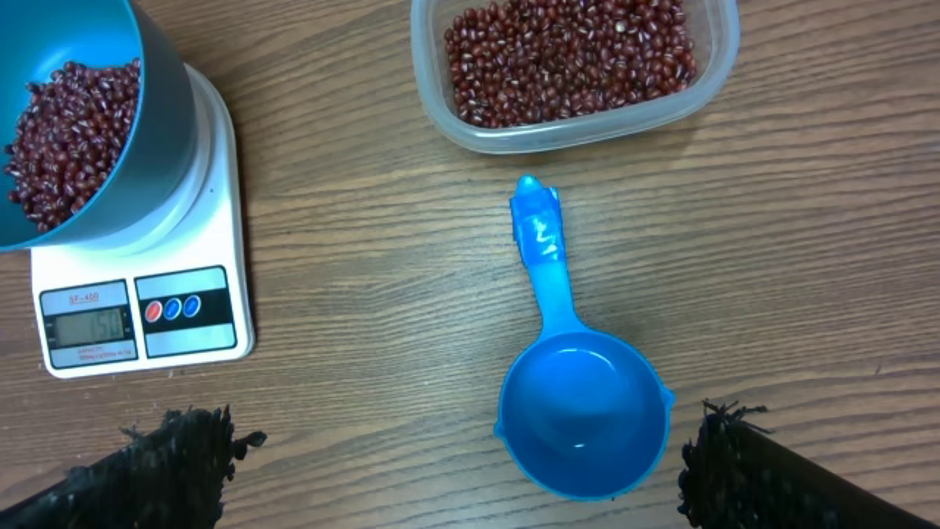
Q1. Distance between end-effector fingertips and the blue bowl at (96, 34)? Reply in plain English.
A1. Distance from the fingertips to the blue bowl at (96, 34): 14.3 inches.

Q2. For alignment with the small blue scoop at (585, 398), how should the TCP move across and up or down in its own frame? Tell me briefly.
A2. Go 2.7 inches to the right and 4.6 inches down.

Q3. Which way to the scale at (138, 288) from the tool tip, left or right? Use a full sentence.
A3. To line up with the scale at (138, 288), the gripper must shift left.

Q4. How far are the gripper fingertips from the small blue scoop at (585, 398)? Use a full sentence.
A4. The separation between the fingertips and the small blue scoop at (585, 398) measures 8.0 inches.

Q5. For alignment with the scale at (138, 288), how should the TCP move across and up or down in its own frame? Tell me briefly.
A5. Move 8.8 inches to the left and 3.1 inches down.

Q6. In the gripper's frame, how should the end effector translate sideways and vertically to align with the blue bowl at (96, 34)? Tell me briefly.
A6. Shift 9.4 inches to the left and 3.1 inches up.

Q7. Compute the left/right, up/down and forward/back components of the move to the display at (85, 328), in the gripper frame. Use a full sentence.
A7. Go 10.4 inches to the left, 4.2 inches down and 8.0 inches forward.

